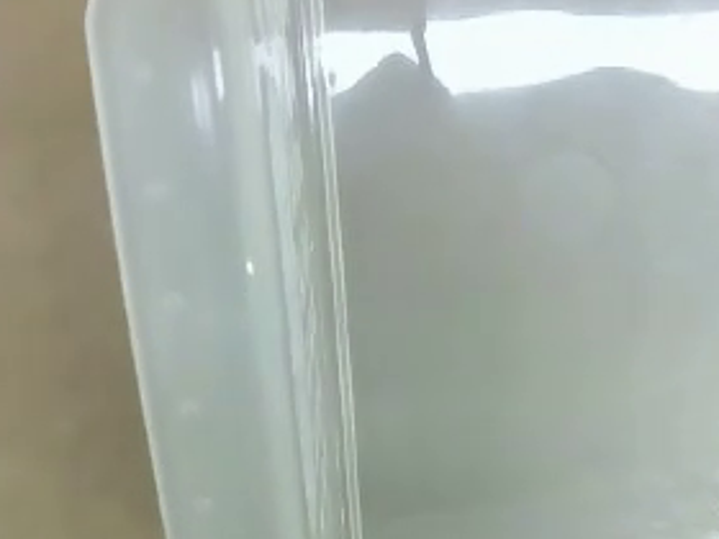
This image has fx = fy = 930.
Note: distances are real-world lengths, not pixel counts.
Prompt: Please give distance of pixel 430,316 from pixel 571,24. Roughly is fine.
Response: About 6cm

Prompt: How much distance lies between pixel 103,499 and pixel 445,494, point to point? Roughly is fine.
Response: About 7cm

Prompt: Say the depth of pixel 430,316. Roughly is fine.
Response: About 17cm

Prompt: What's the distance from my viewpoint to pixel 365,134? Roughly is fine.
Response: About 16cm

Prompt: Estimate the true distance between pixel 365,134 and pixel 358,476. Roughly is fine.
Response: About 6cm

